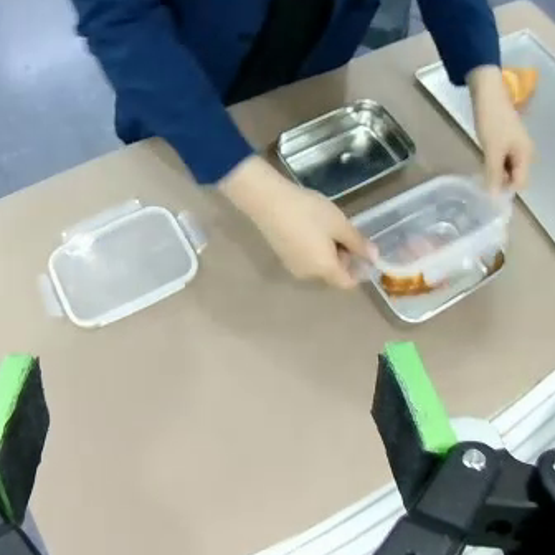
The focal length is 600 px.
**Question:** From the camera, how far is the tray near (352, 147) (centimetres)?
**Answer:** around 89.4 centimetres

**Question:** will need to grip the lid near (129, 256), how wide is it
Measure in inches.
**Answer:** around 8.3 inches

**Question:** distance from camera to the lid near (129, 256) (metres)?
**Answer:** around 0.803 metres

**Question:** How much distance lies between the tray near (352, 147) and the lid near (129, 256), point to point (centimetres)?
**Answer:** around 37.3 centimetres

